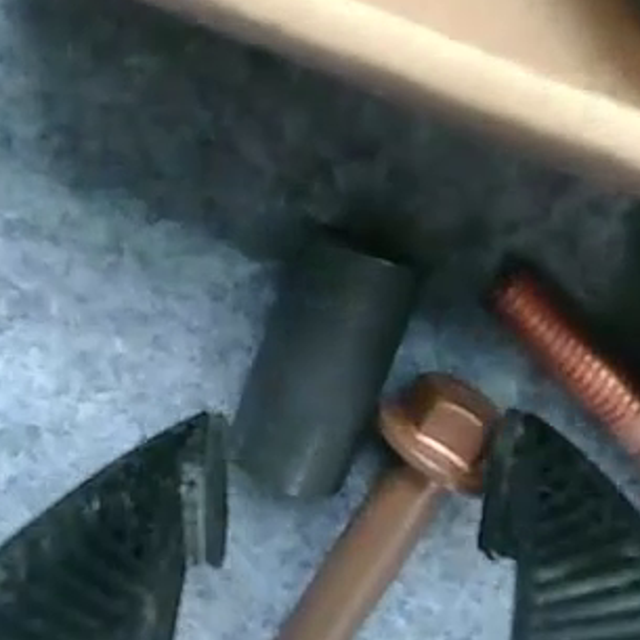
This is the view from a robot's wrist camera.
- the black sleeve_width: 0.017 metres
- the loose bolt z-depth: 0.133 metres
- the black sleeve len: 0.039 metres
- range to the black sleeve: 0.124 metres
